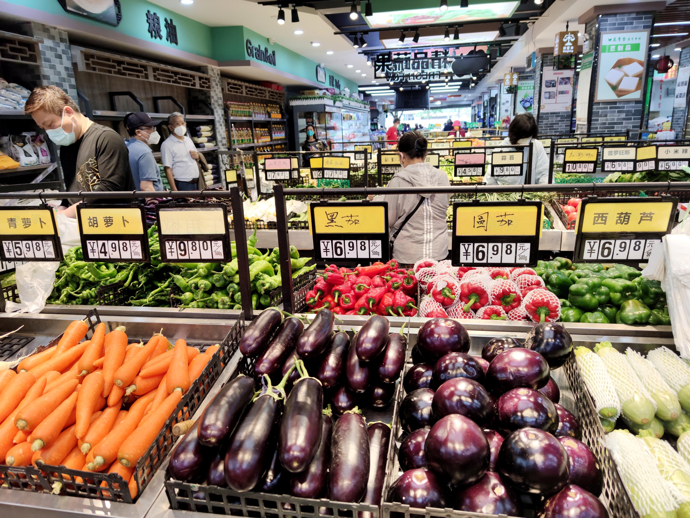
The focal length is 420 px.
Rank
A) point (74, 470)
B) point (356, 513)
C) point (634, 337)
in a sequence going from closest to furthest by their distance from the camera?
point (356, 513)
point (74, 470)
point (634, 337)

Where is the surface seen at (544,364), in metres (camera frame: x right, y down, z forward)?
(0.56, 0.30, 1.18)

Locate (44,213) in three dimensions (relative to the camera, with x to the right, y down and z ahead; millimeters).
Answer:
(-1278, -195, 1780)

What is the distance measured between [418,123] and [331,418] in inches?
1850

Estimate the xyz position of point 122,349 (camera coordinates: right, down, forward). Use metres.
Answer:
(-0.84, 0.34, 1.57)

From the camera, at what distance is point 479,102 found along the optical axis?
36.2m

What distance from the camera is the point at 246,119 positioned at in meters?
10.0

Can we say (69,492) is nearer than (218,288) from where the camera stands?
Yes

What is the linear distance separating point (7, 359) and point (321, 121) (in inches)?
559

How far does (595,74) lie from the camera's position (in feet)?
27.4

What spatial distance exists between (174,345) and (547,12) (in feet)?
34.0

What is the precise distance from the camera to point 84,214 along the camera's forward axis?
1747mm

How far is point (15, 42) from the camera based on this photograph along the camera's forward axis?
4410 millimetres

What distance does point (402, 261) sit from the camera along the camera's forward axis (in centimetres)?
344

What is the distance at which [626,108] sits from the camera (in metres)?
8.42

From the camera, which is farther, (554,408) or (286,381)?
(286,381)

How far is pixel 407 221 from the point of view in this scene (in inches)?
130

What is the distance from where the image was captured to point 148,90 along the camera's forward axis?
7211 mm

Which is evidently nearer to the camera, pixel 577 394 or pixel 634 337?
pixel 577 394

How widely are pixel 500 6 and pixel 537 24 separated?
165 inches

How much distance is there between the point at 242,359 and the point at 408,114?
49.7m

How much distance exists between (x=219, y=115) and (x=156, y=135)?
3213 millimetres

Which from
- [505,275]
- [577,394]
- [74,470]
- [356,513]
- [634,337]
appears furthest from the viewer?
[505,275]
